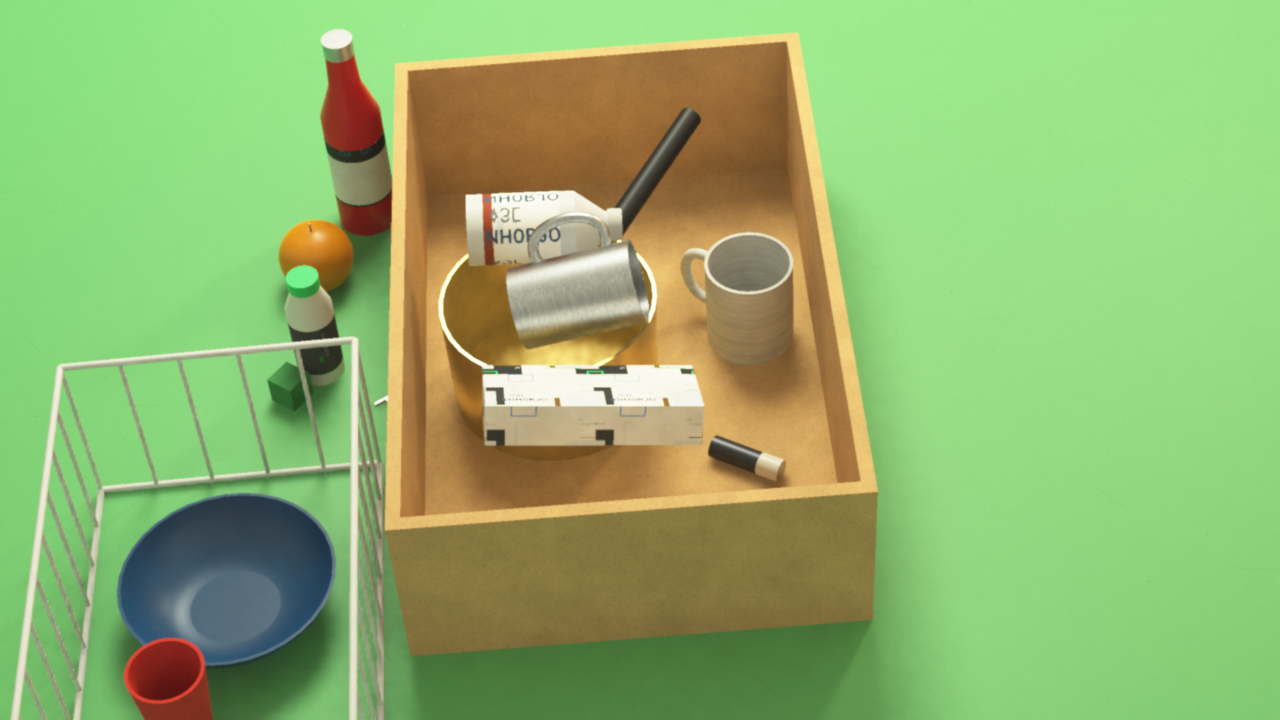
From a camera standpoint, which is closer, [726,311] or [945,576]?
[945,576]

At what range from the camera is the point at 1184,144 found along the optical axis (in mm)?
2379

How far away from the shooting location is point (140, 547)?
2015mm

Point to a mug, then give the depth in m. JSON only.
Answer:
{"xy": [576, 288], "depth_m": 2.028}

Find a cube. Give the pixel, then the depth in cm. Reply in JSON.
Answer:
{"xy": [289, 386], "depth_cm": 216.3}

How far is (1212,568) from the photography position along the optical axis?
78.51 inches

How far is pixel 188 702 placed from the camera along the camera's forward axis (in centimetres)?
184.2

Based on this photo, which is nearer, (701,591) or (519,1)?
(701,591)

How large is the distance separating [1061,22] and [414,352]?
0.879m

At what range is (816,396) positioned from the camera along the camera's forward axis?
2154 millimetres

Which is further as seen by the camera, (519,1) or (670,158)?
(519,1)

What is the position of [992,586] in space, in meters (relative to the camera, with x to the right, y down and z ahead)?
(0.307, 0.197, 1.993)

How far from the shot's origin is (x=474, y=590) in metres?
1.912

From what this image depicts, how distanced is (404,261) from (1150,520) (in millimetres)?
707

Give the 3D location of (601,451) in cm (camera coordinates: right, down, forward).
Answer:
(-3.6, 8.5, 212.0)

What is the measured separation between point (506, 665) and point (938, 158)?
30.03 inches

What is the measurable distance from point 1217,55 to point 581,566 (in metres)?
1.019

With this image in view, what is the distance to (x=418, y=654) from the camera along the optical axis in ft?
6.466

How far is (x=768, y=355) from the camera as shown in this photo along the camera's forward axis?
2182 millimetres
